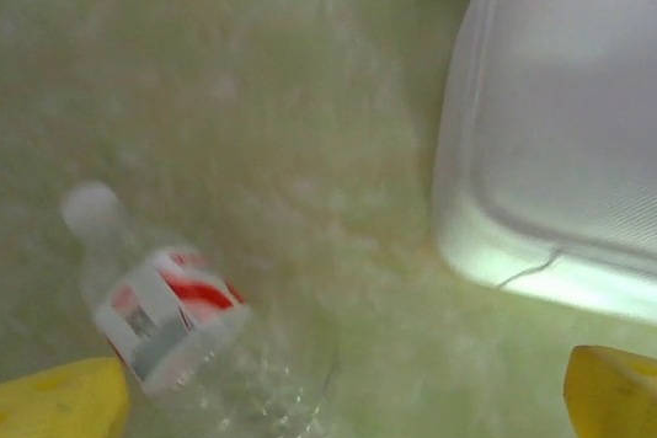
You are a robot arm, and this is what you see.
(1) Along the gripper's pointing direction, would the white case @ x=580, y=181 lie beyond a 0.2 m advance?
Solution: no
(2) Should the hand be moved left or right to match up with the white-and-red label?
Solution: left
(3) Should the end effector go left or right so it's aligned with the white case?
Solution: right
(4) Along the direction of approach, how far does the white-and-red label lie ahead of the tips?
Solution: 0.120 m
